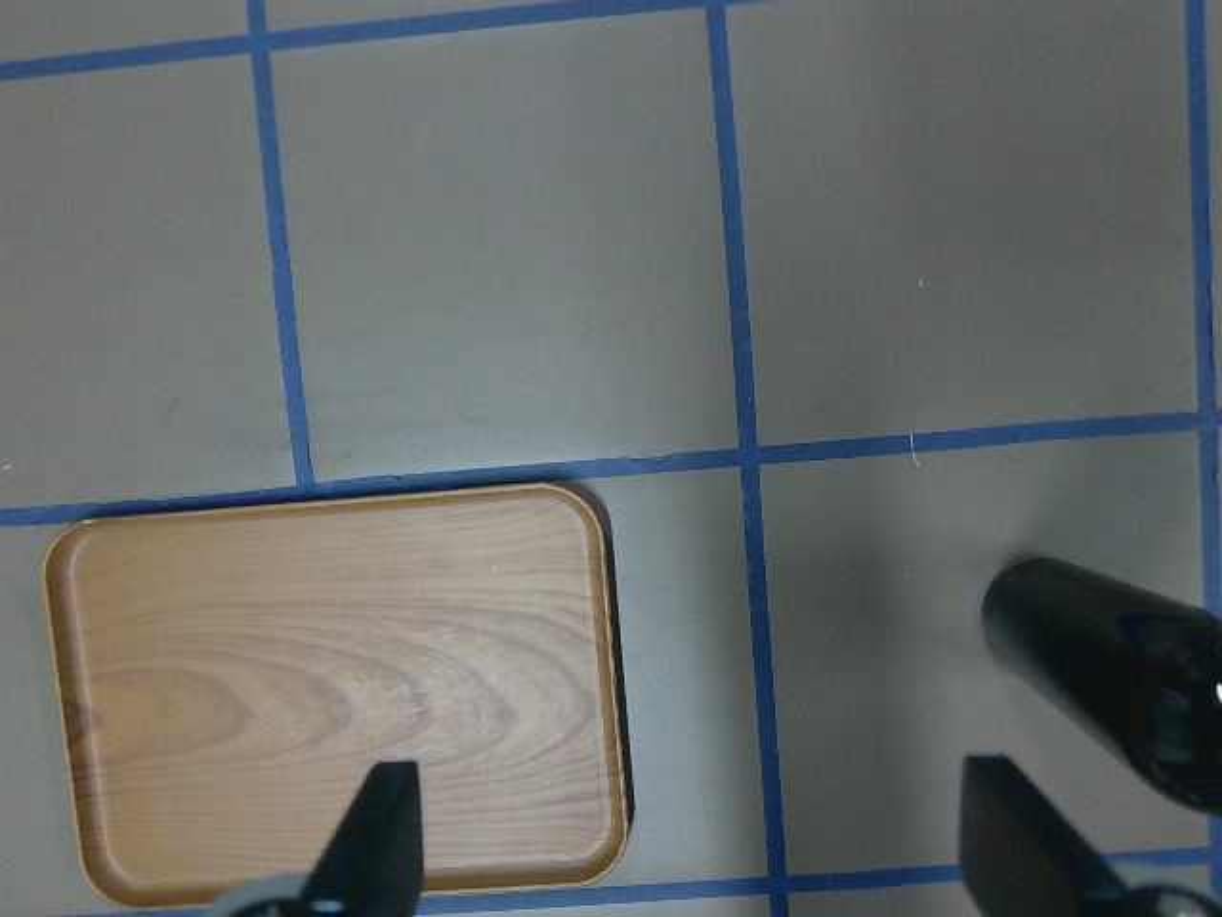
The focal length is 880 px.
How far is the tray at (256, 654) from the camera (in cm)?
49.8
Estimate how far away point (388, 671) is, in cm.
49.1
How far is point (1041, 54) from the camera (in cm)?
45.9
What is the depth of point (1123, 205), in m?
0.463
